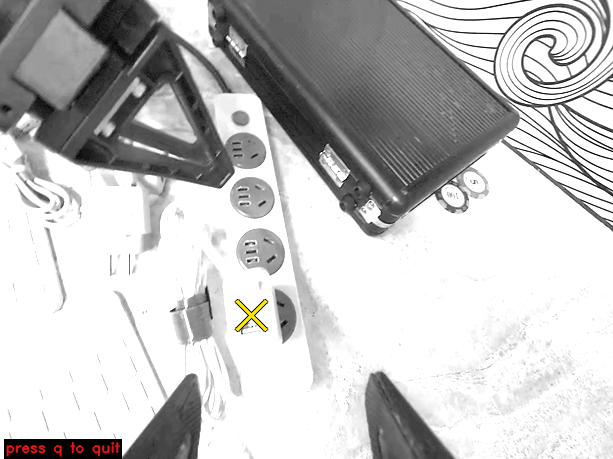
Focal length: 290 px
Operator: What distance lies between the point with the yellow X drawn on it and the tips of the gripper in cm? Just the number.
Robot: 6.0
